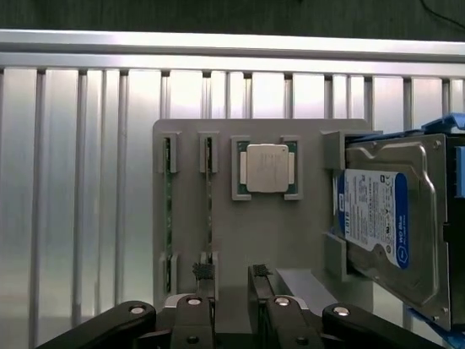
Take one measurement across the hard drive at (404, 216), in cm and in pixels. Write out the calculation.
Real span ≈ 10.1 cm
Opposite edges: (398, 137), (412, 306)
Span in pixels = √((412 − 398)² + (306 − 137)²) = 170 px
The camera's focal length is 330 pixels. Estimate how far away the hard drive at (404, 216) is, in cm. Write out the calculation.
Distance from the camera = focal length × real span ÷ span in pixels = 330 × 10.1 ÷ 170 = 19.6 cm
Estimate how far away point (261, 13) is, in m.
1.20
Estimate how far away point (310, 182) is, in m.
0.31
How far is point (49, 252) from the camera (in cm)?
30.8
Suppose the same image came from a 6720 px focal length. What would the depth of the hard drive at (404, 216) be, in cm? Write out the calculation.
Distance from the camera = focal length × real span ÷ span in pixels = 6720 × 10.1 ÷ 170 = 399.2 cm
